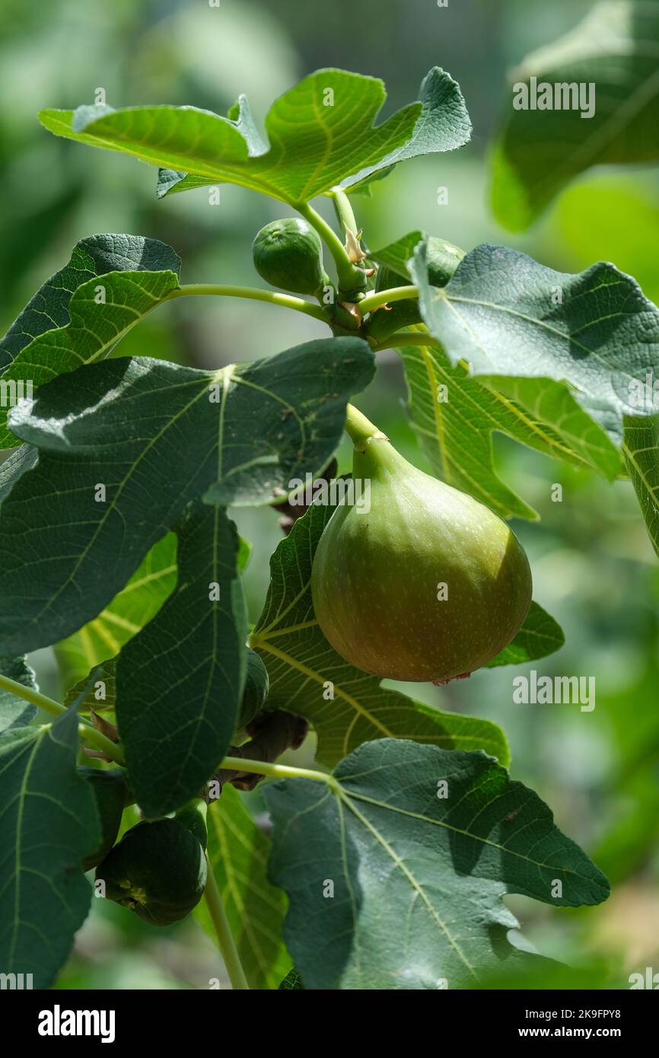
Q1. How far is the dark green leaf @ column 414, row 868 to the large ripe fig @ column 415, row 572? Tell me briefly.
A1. I'd say 7.4 cm.

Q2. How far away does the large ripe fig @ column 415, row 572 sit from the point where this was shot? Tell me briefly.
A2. Depth: 39.8 cm.

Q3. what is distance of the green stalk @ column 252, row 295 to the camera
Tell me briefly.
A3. 43.1 cm, roughly.

